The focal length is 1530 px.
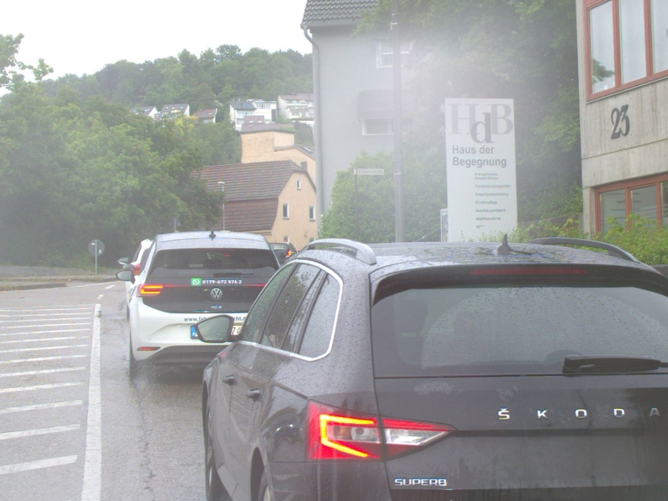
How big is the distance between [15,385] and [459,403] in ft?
38.1

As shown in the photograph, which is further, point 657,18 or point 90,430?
point 657,18

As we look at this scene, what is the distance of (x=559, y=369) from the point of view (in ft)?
14.9

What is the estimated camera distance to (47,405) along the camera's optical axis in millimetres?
13676

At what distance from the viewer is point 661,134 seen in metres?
24.6

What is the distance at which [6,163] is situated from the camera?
57003 millimetres

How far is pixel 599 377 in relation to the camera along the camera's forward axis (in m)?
4.57

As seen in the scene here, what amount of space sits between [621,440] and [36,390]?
1114 cm

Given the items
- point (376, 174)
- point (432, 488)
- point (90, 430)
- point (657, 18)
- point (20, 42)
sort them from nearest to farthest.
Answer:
point (432, 488), point (90, 430), point (657, 18), point (376, 174), point (20, 42)

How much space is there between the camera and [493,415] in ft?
14.6

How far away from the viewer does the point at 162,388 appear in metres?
14.9

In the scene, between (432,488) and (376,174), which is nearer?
(432,488)

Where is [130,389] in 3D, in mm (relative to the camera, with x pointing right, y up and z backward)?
(-1984, -1348, -14898)

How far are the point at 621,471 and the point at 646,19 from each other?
878 inches

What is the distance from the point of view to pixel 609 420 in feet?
14.7

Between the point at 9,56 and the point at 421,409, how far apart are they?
6322 centimetres

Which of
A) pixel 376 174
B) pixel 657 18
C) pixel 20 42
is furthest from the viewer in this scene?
pixel 20 42

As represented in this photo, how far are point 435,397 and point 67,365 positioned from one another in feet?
44.9

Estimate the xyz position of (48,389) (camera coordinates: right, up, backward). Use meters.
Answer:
(-2.81, -1.36, -15.03)

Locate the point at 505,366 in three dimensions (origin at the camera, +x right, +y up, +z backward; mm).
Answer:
(500, -338, -4479)

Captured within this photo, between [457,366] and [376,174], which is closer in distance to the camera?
[457,366]

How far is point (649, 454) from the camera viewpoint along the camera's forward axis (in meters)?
4.53

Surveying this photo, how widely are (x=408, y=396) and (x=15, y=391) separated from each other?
10968mm
